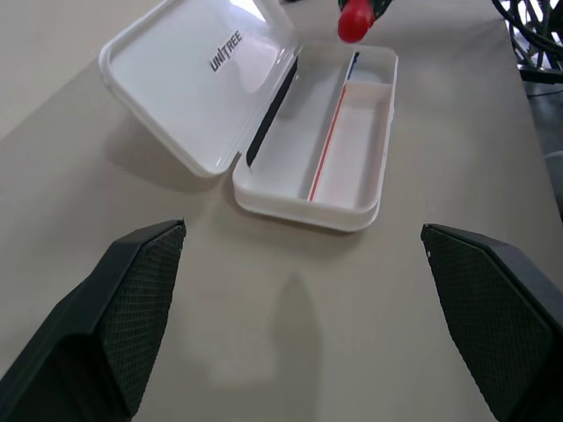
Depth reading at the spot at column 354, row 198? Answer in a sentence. It's about 8.6 inches away.
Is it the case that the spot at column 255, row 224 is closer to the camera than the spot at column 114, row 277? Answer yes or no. No
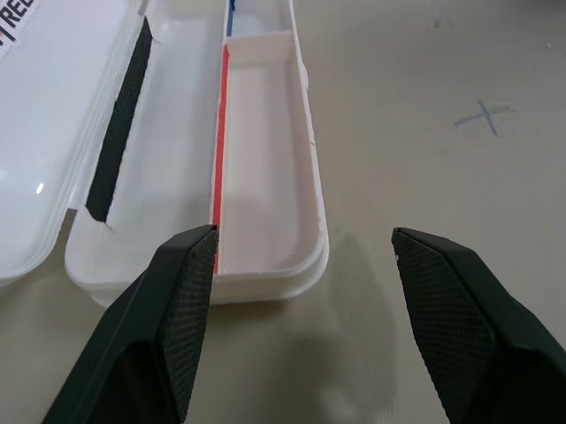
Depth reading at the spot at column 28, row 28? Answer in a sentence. It's about 5.5 inches away.
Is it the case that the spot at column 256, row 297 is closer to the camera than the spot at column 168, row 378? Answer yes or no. No
